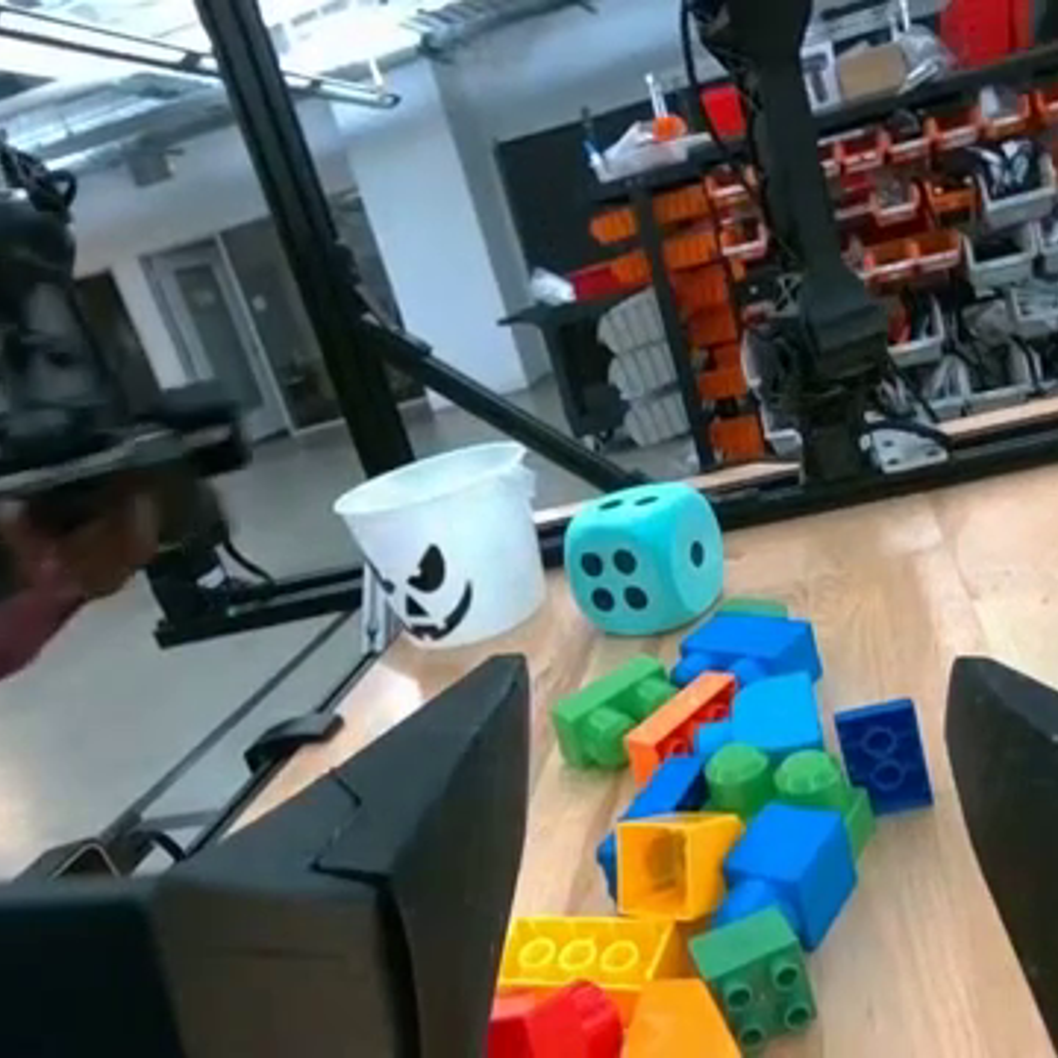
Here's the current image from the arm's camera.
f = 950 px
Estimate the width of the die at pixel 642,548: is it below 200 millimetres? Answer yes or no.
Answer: yes
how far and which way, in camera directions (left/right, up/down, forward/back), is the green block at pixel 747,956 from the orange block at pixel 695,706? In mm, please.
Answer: right: 11 millimetres; down: 51 millimetres; back: 154 millimetres
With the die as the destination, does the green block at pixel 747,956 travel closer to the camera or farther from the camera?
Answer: farther
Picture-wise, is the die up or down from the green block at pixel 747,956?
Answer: up
